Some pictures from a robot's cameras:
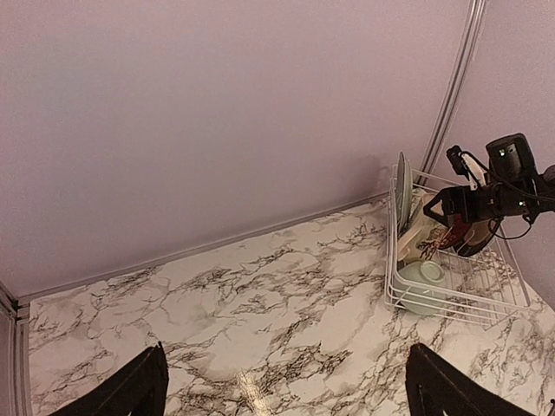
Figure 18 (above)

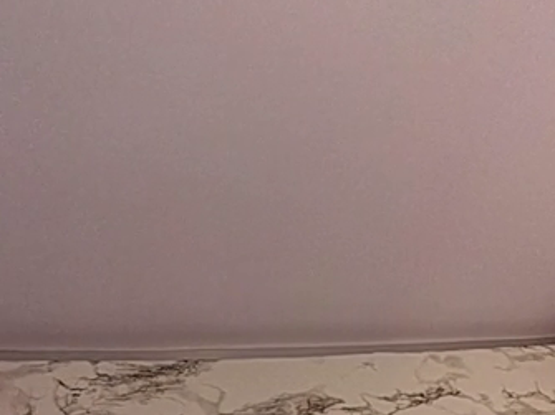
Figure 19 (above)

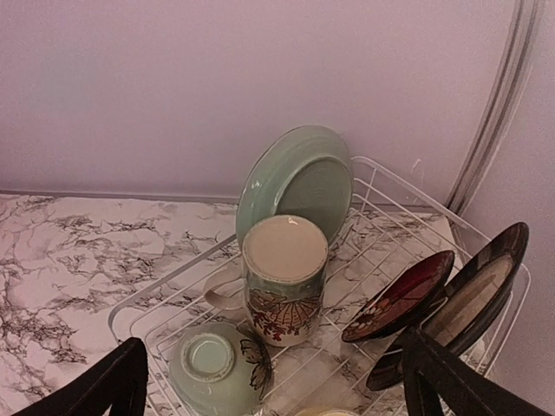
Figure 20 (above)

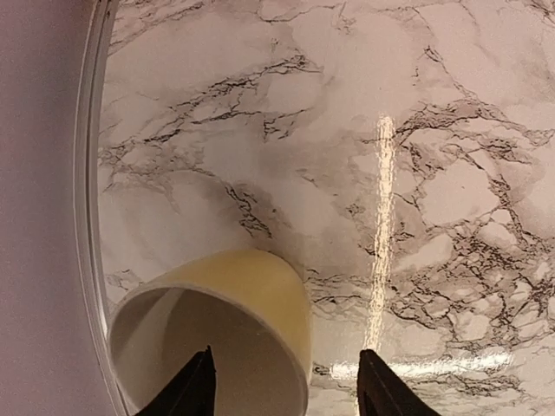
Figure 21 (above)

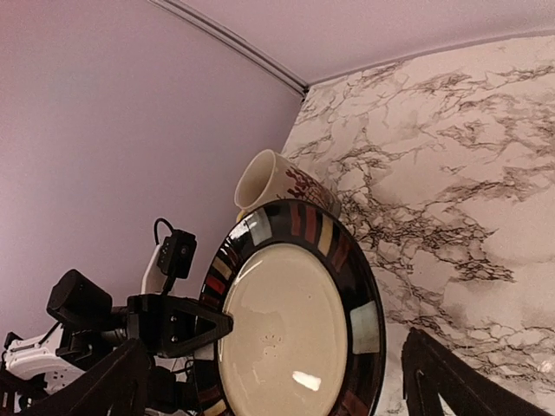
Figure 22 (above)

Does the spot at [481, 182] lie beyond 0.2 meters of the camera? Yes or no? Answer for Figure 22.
yes
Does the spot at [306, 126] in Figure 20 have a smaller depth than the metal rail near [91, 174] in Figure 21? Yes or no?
no
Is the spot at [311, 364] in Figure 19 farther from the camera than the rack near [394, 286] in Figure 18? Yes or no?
yes
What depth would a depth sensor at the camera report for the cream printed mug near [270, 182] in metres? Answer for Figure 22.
0.380
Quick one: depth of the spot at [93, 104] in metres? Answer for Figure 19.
0.435
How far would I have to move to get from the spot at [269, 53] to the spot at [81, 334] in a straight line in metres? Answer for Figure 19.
0.331
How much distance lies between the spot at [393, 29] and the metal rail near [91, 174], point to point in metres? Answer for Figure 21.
0.255
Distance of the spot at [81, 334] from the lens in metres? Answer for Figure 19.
0.544
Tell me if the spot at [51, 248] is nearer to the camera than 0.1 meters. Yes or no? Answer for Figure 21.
no
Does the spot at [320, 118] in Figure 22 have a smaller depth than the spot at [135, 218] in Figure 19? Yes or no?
no
